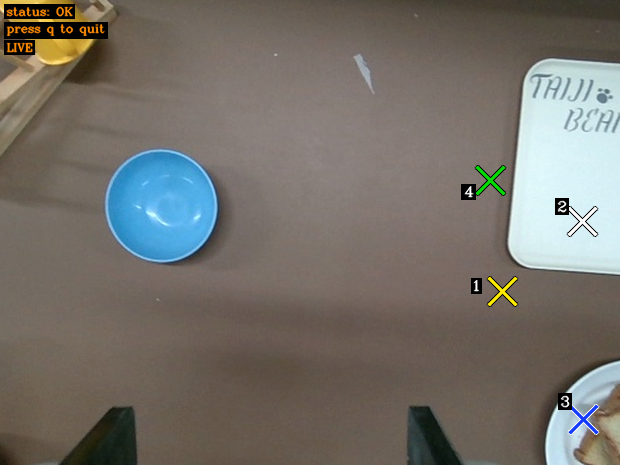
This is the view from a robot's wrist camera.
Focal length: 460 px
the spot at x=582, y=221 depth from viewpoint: 60 cm
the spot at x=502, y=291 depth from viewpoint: 60 cm
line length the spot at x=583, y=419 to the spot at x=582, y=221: 26 cm
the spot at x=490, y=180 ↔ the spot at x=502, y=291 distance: 15 cm
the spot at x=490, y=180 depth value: 60 cm
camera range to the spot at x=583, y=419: 60 cm
